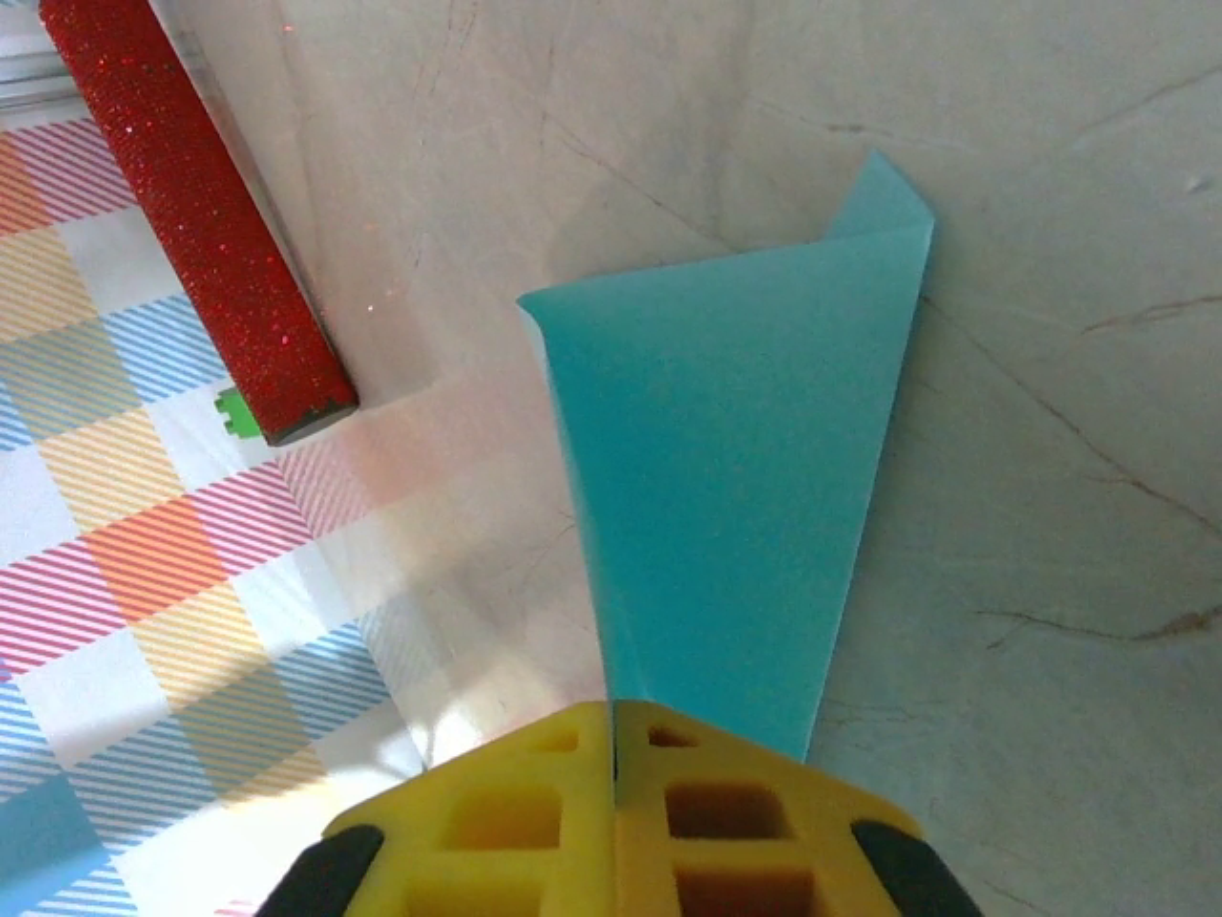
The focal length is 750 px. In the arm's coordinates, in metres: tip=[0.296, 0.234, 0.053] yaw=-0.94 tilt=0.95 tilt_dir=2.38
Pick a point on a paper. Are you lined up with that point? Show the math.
Paper: at (736, 478)
Where the gripper would land if it went straight down: (794, 627)
Error right in the image ≈ -0.009 m
Error up in the image ≈ 0.024 m
Image right, in the arm's axes = (cos(yaw), sin(yaw)) = (cos(-0.94), sin(-0.94)) = (0.590, -0.808)
Image up, in the arm's axes = (-sin(yaw), cos(yaw)) = (0.808, 0.590)
Move = error right * image right + error up * image up = -0.009 * (0.590, -0.808) + 0.024 * (0.808, 0.590) = (0.014, 0.021) m
New position = tip + move = (0.296, 0.234) + (0.014, 0.021) = (0.310, 0.255) m
Length of the move = sqrt(0.014^2 + 0.021^2) = 0.025 m
Lined up (within 0.02 m)? 0.025 >= 0.02, so no
